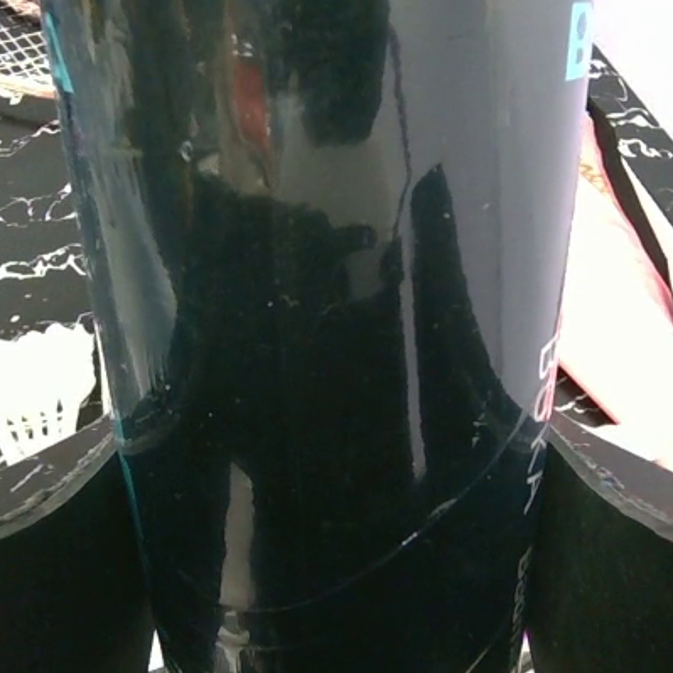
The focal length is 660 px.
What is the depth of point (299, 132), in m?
0.06
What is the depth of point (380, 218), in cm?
6.9
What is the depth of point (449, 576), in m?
0.09
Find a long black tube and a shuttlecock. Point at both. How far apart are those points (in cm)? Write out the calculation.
Long black tube: pixel (323, 96), depth ≈ 6.3 cm
Shuttlecock: pixel (27, 383), depth ≈ 29.2 cm
Offset in the image plane ≈ 15.0 cm
Depth offset = 29.2 - 6.3 = 22.9 cm
Distance = √(offset in the image plane² + depth offset²) = √(15.0² + 22.9²) = 27.4 cm
